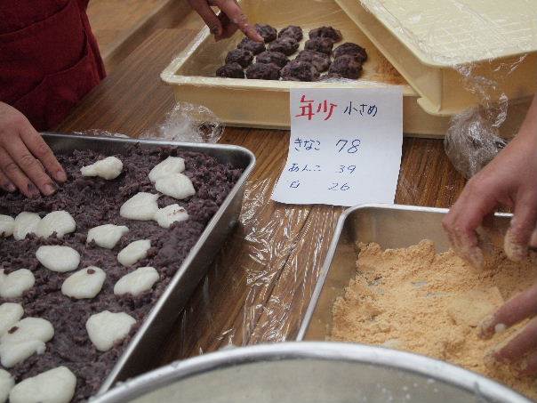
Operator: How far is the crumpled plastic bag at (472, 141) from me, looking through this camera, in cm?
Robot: 114.9
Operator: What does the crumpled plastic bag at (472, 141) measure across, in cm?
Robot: 9.2
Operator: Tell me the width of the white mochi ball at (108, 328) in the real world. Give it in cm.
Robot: 5.0
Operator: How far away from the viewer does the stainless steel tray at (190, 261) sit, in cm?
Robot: 98.5
